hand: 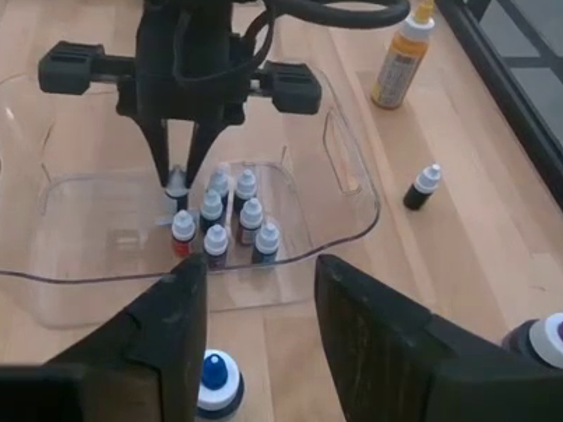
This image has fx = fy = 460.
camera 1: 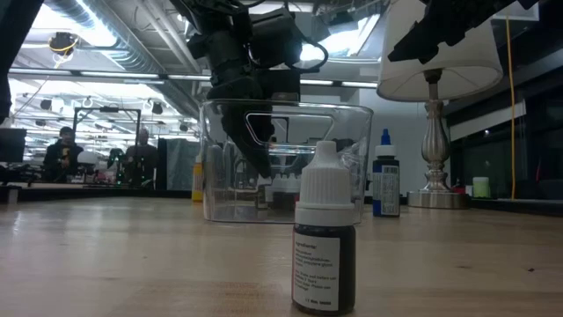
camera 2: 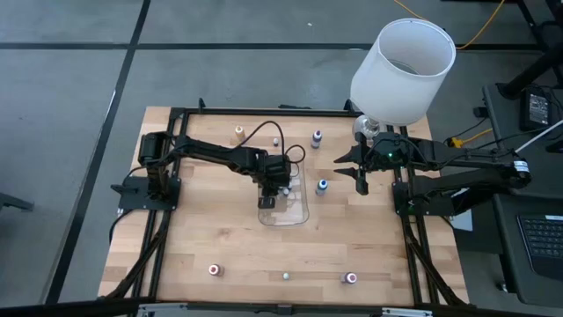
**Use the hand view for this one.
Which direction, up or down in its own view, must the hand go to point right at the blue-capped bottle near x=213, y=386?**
Down

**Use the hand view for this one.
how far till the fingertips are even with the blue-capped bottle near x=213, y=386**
9.0 centimeters

